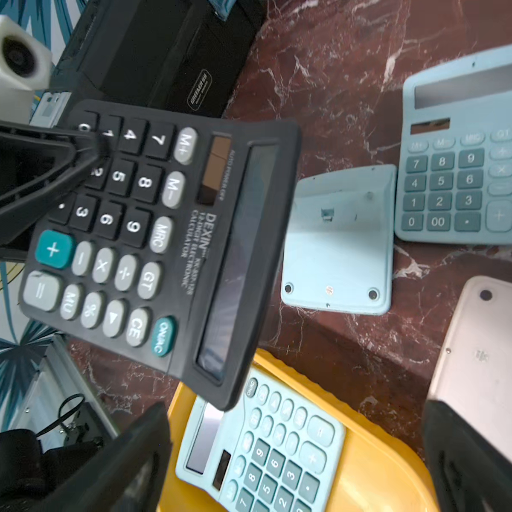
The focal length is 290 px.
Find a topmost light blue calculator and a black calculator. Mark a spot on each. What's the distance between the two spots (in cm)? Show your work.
Topmost light blue calculator: at (482, 166), depth ≈ 23.8 cm
Black calculator: at (155, 251), depth ≈ 13.8 cm
Gap across the image ≈ 23.2 cm
Depth gap = 23.8 - 13.8 = 10.0 cm
Total distance = sqrt(gap across the image^2 + depth gap^2) = sqrt(23.2^2 + 10.0^2) = 25.3 cm
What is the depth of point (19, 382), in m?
0.577
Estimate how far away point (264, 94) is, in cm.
44.9
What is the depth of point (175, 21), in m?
0.392
